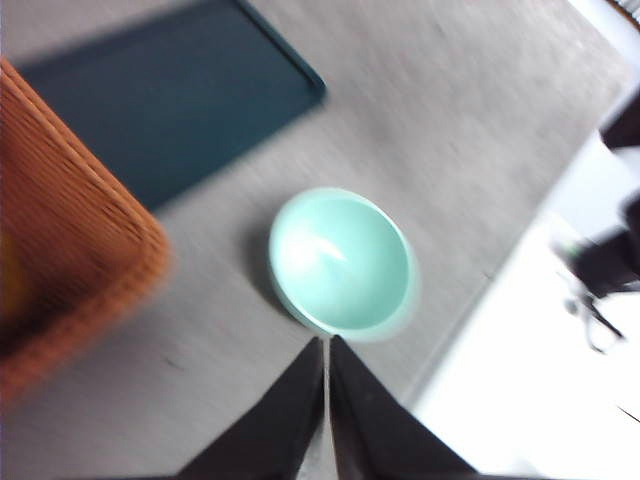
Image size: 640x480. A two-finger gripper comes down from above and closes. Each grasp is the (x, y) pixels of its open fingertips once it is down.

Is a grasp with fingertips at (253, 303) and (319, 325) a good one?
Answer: No

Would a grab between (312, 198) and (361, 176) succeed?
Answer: No

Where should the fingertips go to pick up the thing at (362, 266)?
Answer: [[255, 282], [284, 271]]

